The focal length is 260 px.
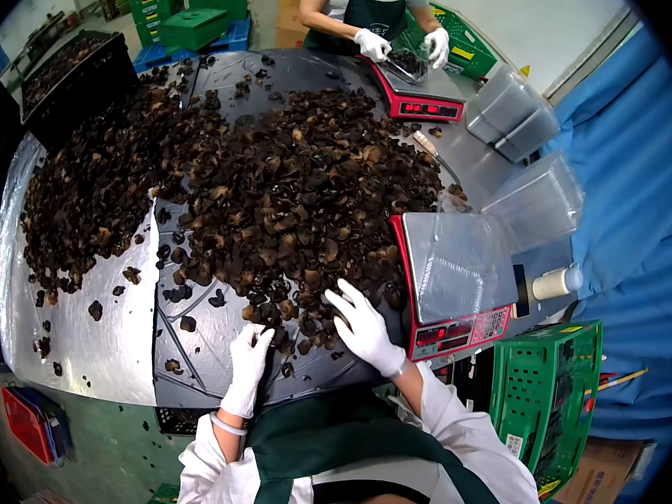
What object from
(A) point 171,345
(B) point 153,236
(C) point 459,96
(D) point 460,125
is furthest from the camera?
(D) point 460,125

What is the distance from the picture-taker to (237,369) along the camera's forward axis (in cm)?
38.6

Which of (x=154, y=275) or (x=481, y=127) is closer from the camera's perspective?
(x=154, y=275)

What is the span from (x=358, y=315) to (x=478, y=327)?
1.042 feet

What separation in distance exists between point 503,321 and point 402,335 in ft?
0.915

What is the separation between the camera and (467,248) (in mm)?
505

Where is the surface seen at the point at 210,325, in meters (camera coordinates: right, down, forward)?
(-0.251, 0.146, 0.460)

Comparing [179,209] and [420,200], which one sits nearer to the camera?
[179,209]

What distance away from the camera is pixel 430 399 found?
0.350 metres

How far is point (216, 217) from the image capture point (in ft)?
1.616

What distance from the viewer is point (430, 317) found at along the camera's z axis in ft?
1.491

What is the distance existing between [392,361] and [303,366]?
191 mm

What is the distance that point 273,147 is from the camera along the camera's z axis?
0.524m

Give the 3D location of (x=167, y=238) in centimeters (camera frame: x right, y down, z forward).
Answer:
(-38.1, -3.3, 49.8)

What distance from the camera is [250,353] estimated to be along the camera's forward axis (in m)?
0.396

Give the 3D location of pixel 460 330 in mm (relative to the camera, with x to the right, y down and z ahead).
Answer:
(283, 173, 518)

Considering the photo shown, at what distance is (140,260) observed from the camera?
471mm

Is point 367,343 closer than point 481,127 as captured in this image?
Yes

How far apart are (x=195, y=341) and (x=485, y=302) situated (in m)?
0.610

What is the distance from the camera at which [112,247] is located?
1.451 ft

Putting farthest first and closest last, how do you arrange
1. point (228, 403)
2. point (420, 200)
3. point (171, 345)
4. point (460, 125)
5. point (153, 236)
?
point (460, 125) → point (420, 200) → point (153, 236) → point (171, 345) → point (228, 403)

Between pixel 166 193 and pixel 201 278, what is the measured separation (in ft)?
0.735

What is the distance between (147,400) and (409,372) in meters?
0.553
